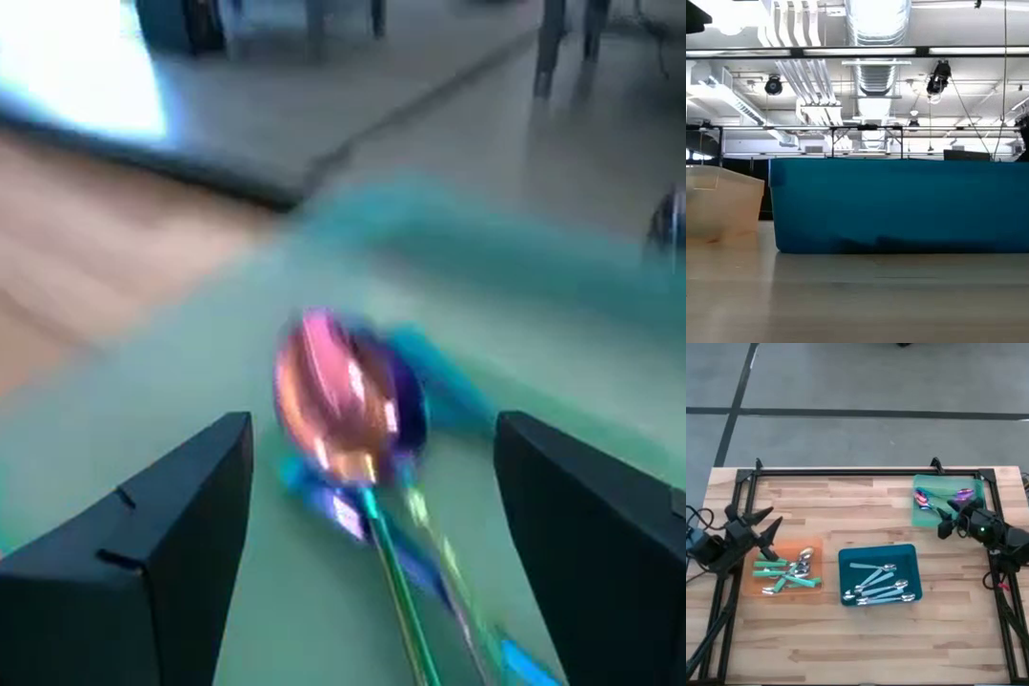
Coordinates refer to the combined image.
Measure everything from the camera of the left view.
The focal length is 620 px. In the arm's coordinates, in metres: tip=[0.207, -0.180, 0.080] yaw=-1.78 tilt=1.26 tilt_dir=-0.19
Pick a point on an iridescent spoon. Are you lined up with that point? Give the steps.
Iridescent spoon: pixel (343, 413)
Going straight down, the gripper lands at: (395, 675)
Error right in the image ~ -0.011 m
Error up in the image ~ 0.073 m
Image right, in the arm's axes = (cos(yaw), sin(yaw)) = (cos(-1.78), sin(-1.78)) = (-0.208, -0.978)
Image up, in the arm's axes = (-sin(yaw), cos(yaw)) = (0.978, -0.208)
Move = error right * image right + error up * image up = -0.011 * (-0.208, -0.978) + 0.073 * (0.978, -0.208) = (0.074, -0.004) m
Goal = tip + move = (0.207, -0.180) + (0.074, -0.004) = (0.281, -0.184) m
Distance to move = sqrt(0.074**2 + (-0.004)**2) = 0.074 m
Lined up (within 0.02 m)? 0.074 >= 0.02, so no
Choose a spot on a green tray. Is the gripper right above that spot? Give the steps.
Green tray: pixel (105, 448)
Going straight down, the gripper lands at: (395, 675)
Error right in the image ~ -0.100 m
Error up in the image ~ 0.081 m
Image right, in the arm's axes = (cos(yaw), sin(yaw)) = (cos(-1.78), sin(-1.78)) = (-0.208, -0.978)
Image up, in the arm's axes = (-sin(yaw), cos(yaw)) = (0.978, -0.208)
Move = error right * image right + error up * image up = -0.100 * (-0.208, -0.978) + 0.081 * (0.978, -0.208) = (0.100, 0.081) m
Goal = tip + move = (0.207, -0.180) + (0.100, 0.081) = (0.307, -0.099) m
Distance to move = sqrt(0.100**2 + 0.081**2) = 0.129 m
Lined up (within 0.02 m)? 0.129 >= 0.02, so no
